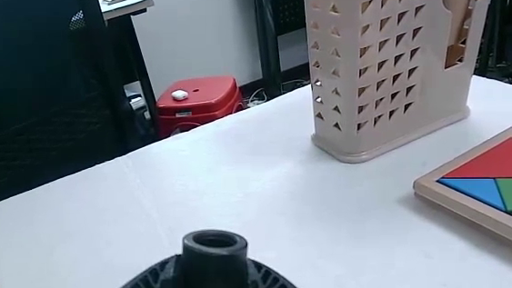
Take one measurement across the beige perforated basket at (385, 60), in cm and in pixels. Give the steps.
Real size ≈ 12.6 cm
Edge pixels: (311, 74), (472, 74)
Apparent size = 472 - 311 = 161 px
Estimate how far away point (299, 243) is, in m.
0.274
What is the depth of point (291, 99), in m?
0.447
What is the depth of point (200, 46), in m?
1.560
